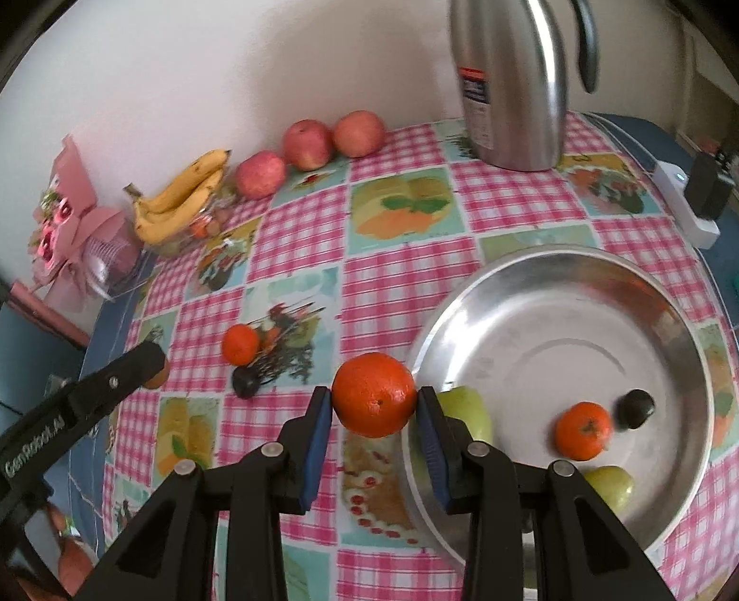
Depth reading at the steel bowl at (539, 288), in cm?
about 19.0cm
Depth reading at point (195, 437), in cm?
about 23.1cm
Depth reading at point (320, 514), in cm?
about 16.6cm
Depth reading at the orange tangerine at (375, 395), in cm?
about 10.9cm
